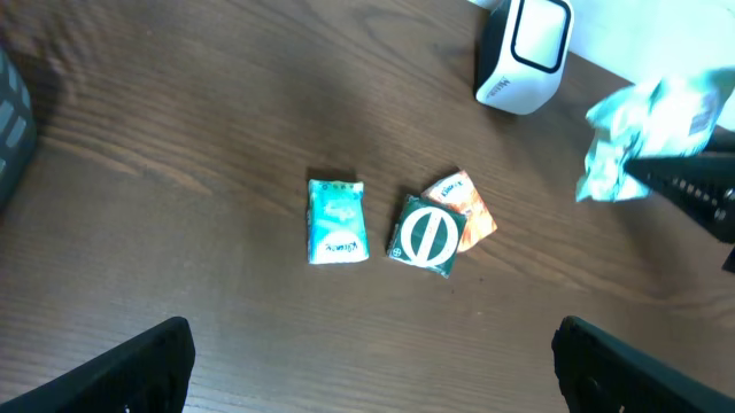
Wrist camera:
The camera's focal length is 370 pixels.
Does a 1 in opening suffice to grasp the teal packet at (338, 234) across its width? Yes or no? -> no
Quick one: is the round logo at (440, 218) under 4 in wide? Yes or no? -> yes
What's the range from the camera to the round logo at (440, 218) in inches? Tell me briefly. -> Its depth is about 14 in.
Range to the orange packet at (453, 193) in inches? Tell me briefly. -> Roughly 15 in from the viewpoint.
